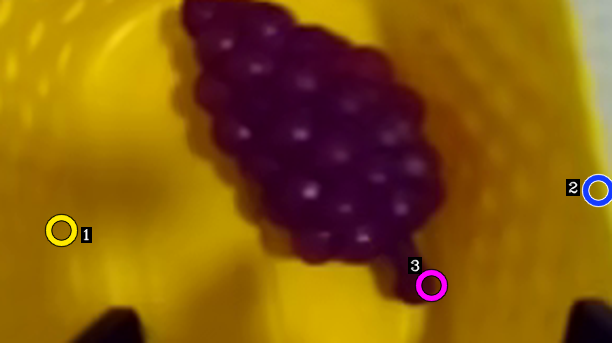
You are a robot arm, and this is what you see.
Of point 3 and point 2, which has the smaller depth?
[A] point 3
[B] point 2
[B]
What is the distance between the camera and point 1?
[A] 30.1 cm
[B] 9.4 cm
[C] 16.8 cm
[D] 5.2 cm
[A]
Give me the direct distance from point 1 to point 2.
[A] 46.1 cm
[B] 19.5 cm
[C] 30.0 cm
[B]
